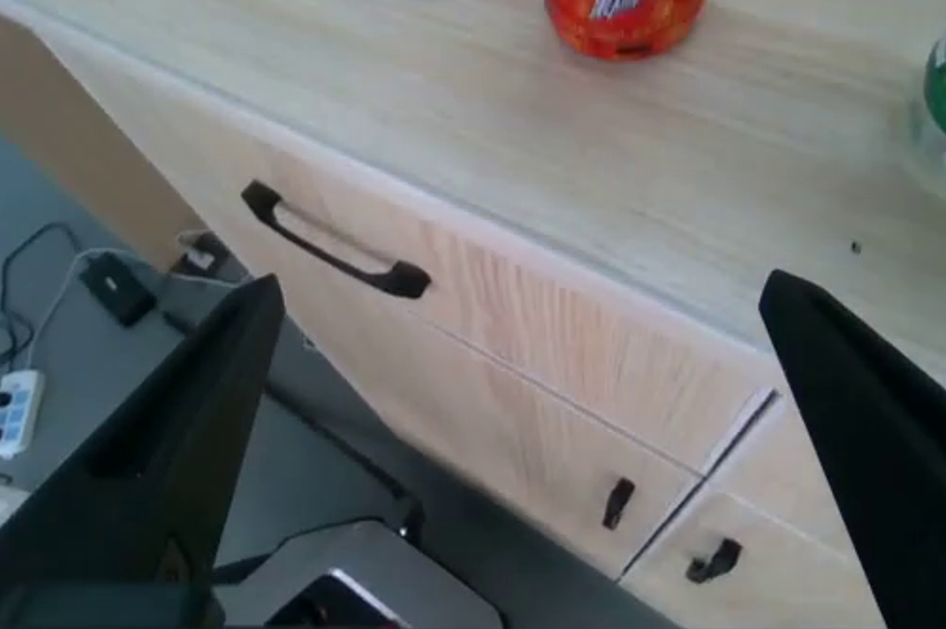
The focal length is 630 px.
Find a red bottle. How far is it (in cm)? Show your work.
Pixel: (620, 16)
Edges: (552, 18), (694, 18)
Span in pixels = 694 - 552 = 142 px
Real span: about 5.6 cm
Depth = focal length * real span / span in pixels = 630 * 5.6 / 142 = 24.8 cm
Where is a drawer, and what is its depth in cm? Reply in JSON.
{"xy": [654, 381], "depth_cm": 27.1}
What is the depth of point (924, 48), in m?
0.238
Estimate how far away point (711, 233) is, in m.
0.222
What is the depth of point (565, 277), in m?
0.236
